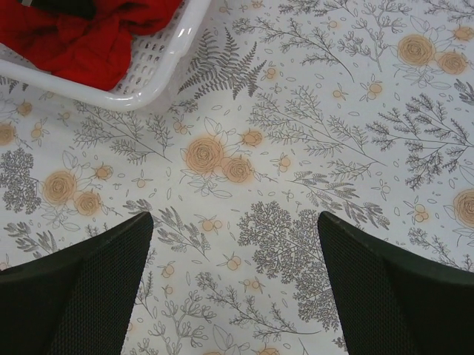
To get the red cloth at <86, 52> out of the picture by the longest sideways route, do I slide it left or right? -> right
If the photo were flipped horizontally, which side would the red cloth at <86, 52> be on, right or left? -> right
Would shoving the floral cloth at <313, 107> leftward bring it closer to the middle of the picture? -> yes
